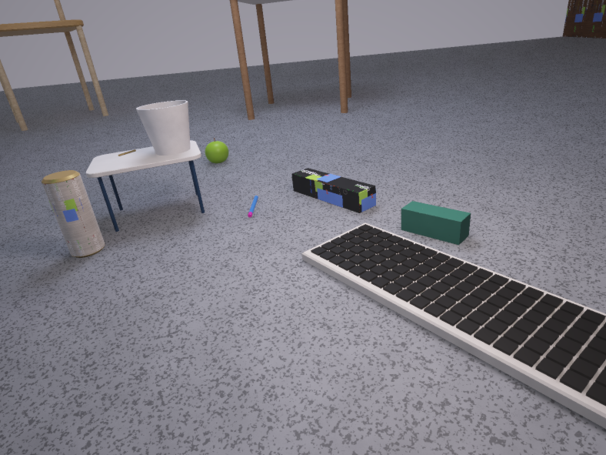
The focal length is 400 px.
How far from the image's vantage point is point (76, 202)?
0.613 metres

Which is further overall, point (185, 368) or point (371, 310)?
point (371, 310)

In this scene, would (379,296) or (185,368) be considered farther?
(379,296)

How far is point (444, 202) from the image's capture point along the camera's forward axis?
708 mm

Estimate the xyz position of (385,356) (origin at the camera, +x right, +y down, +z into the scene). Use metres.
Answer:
(0.081, 0.127, 0.390)

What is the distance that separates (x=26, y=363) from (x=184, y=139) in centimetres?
44.3

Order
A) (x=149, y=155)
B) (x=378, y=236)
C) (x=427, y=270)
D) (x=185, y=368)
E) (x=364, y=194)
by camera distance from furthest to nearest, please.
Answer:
(x=149, y=155), (x=364, y=194), (x=378, y=236), (x=427, y=270), (x=185, y=368)

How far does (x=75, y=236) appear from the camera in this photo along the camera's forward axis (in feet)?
2.060

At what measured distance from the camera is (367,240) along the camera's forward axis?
1.897ft

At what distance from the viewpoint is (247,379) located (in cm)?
38.2

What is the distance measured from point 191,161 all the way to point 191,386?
1.477ft

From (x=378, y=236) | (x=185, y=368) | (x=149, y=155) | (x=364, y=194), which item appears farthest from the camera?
(x=149, y=155)

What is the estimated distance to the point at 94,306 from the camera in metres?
0.518

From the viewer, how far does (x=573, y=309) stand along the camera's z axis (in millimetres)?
401

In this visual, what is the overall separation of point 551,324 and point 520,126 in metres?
0.906

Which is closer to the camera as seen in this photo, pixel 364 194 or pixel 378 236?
pixel 378 236

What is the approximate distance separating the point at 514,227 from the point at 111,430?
0.576 metres

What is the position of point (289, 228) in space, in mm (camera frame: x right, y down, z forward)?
(-23, 1, 673)

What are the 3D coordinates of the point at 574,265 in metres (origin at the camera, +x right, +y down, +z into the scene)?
(0.339, 0.048, 0.496)

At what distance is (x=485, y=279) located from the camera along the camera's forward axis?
46.3 cm

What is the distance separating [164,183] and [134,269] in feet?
1.358

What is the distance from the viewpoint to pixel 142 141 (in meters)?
1.443

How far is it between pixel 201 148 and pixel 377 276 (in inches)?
35.87
